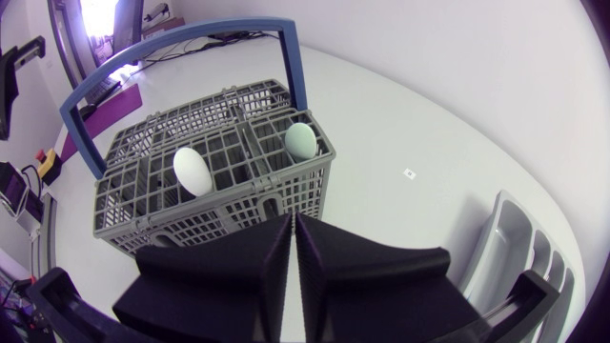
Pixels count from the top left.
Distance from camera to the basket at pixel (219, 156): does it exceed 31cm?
no
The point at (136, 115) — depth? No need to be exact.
45cm
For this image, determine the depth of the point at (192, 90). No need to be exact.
50cm
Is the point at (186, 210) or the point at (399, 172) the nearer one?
the point at (186, 210)
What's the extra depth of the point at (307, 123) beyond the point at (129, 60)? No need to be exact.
8cm
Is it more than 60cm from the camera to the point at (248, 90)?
no
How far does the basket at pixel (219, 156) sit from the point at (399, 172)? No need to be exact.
26cm
